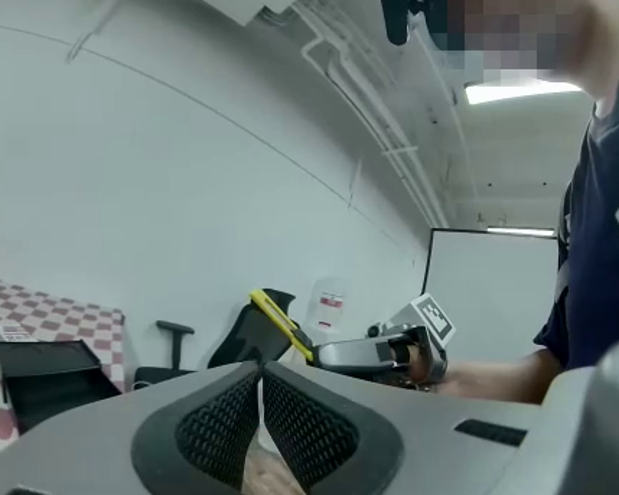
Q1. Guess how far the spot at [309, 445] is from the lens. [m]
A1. Around 0.070 meters

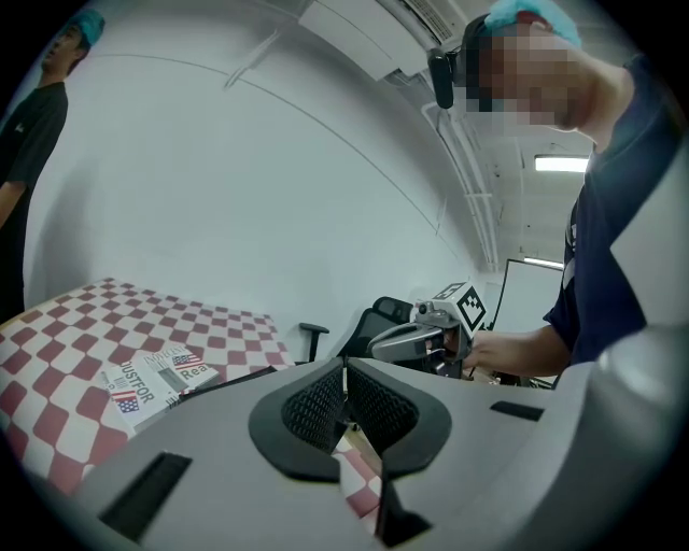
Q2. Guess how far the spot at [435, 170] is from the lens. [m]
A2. Around 1.760 meters

